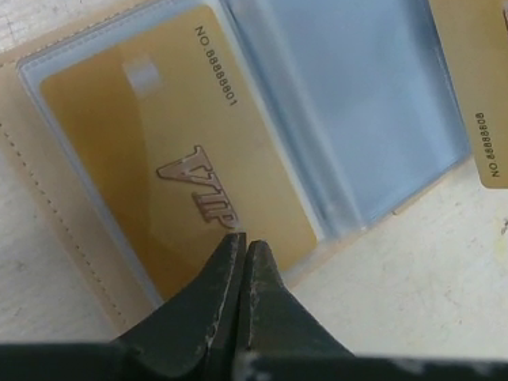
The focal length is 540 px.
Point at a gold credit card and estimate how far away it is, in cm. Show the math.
Pixel: (160, 116)
Opposite edges: (105, 202), (267, 125)
Size in the image = sqrt((267 - 105)^2 + (202 - 125)^2) = 179 px
Actual size: about 5.4 cm
Distance = focal length * actual size / size in the image = 540 * 5.4 / 179 = 16.3 cm
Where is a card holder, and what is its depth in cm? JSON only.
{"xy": [319, 34], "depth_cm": 17.1}
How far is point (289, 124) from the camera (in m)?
0.171
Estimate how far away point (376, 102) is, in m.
0.182
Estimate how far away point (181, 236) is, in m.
0.157
